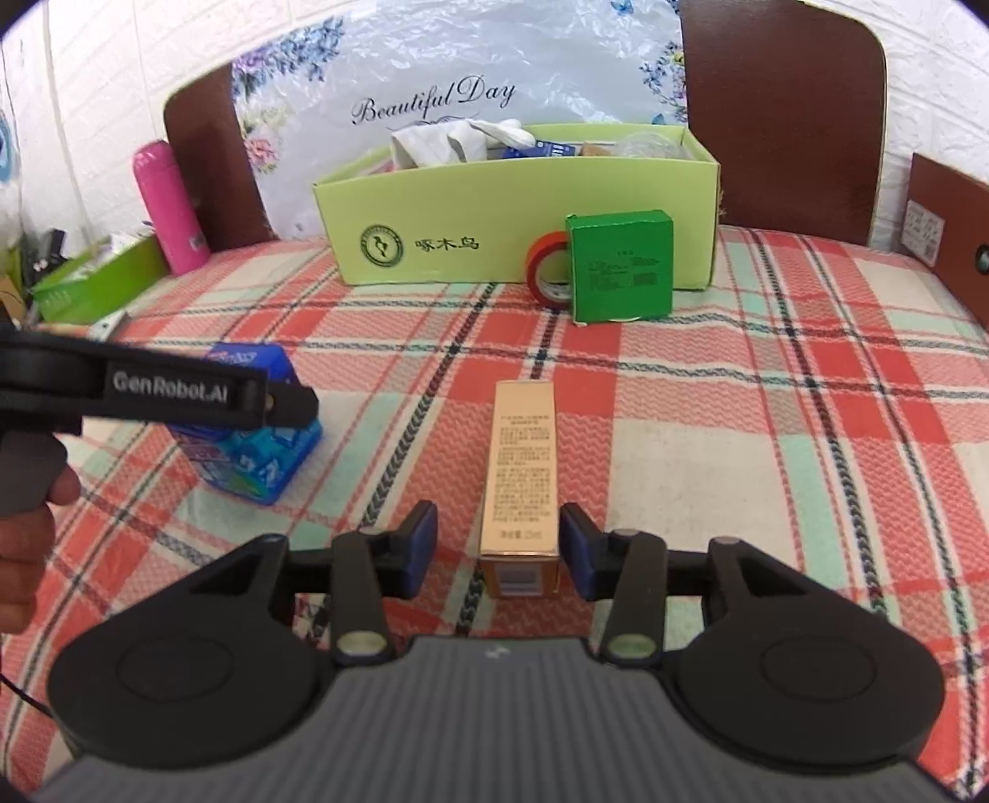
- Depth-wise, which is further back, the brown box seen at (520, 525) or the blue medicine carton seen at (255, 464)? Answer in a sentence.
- The blue medicine carton is farther.
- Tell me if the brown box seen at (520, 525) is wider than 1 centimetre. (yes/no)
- Yes.
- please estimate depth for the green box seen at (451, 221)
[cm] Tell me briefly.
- Roughly 28.9 centimetres.
